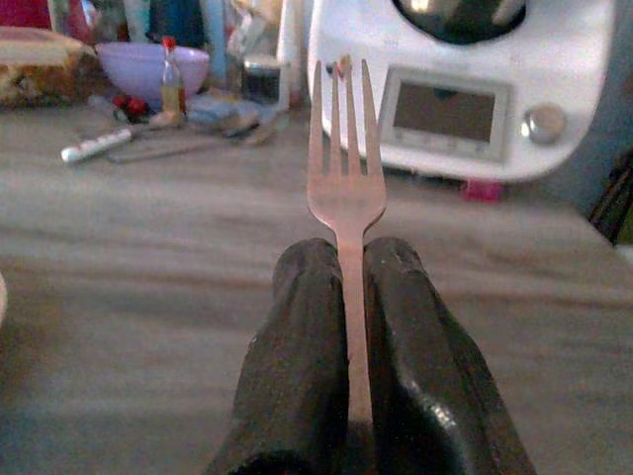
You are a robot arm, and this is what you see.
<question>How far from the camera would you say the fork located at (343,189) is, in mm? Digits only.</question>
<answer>123</answer>
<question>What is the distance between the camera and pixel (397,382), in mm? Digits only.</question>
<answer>61</answer>
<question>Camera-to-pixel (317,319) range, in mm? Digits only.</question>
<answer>66</answer>
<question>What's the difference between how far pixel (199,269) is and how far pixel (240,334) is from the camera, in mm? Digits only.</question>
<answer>40</answer>
